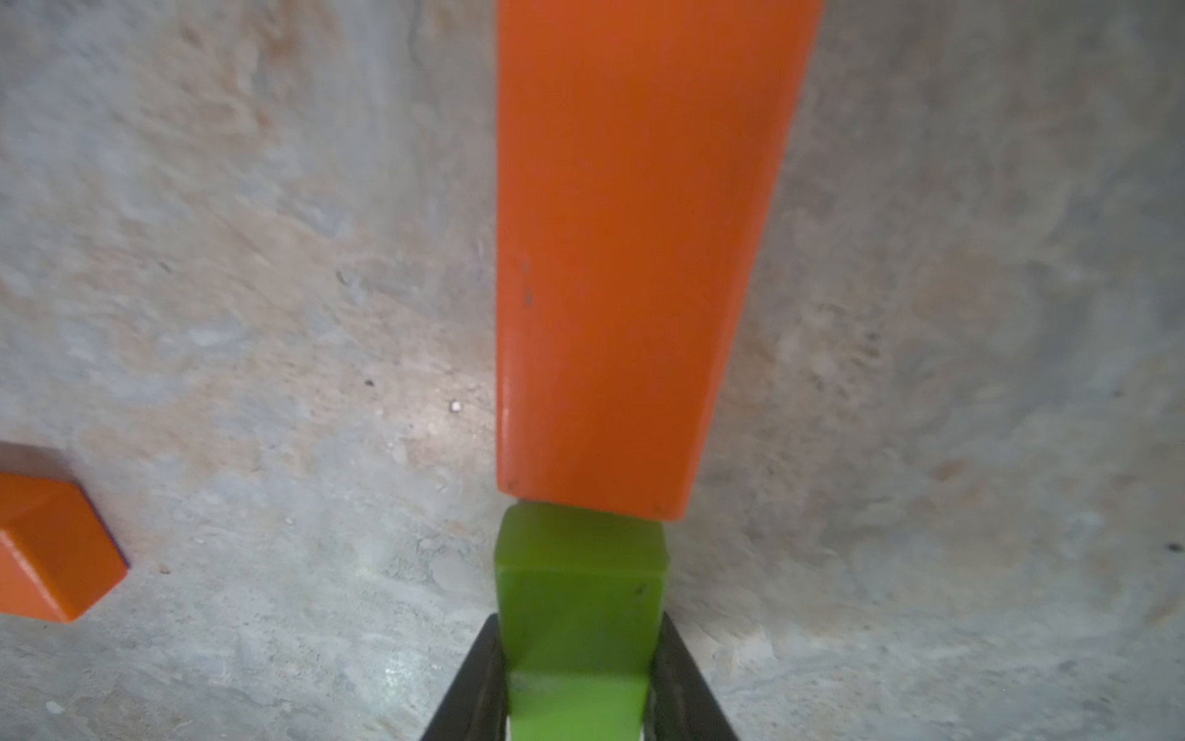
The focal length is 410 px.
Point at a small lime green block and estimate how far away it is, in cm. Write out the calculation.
Pixel: (577, 631)
Endpoints: (499, 621), (660, 621)
Span in pixels = 660 - 499 = 161 px
Physical span: about 2.9 cm
Distance from the camera = focal length * physical span / span in pixels = 410 * 2.9 / 161 = 7.4 cm
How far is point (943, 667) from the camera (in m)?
0.094
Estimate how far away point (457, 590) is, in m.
0.102
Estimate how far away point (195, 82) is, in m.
0.059
